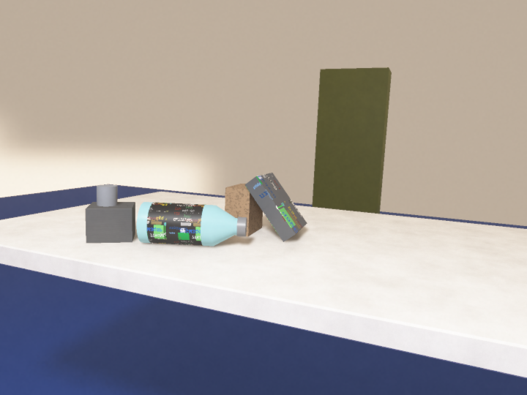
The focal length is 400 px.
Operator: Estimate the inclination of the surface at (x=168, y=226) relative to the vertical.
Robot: 4 degrees
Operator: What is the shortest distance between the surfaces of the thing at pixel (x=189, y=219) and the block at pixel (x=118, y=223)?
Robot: 1.6 centimetres
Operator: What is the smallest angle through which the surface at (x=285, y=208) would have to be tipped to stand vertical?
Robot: 38 degrees
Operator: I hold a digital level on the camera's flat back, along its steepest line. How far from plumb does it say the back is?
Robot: 8 degrees
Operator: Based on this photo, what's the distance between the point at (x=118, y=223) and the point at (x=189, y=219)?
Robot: 11.6 centimetres
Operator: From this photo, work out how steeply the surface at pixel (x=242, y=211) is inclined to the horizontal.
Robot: 90 degrees
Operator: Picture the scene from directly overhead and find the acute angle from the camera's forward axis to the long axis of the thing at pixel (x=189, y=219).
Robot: 88 degrees
